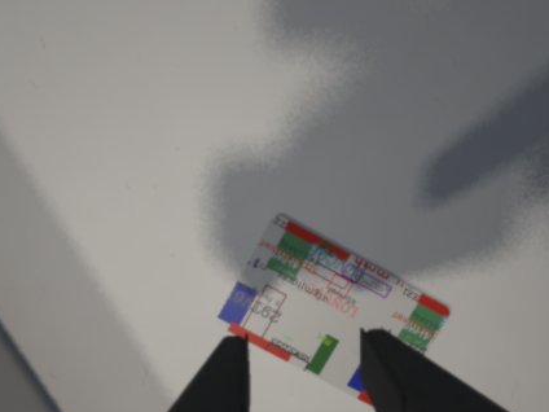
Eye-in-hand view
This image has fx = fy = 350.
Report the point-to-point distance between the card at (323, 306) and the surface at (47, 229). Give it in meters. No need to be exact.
0.12
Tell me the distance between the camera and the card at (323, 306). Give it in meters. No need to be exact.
0.15
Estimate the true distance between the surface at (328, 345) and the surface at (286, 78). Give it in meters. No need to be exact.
0.11
